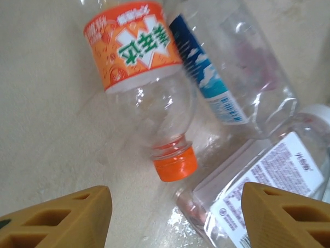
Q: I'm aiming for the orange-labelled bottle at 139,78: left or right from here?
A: left
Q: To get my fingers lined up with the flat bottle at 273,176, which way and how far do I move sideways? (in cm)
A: right: 7.8
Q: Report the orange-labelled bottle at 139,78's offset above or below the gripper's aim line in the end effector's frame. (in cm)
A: up: 3.5
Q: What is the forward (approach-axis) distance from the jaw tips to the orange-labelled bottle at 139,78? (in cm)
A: 5.6
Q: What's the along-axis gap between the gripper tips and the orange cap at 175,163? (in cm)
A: 4.5
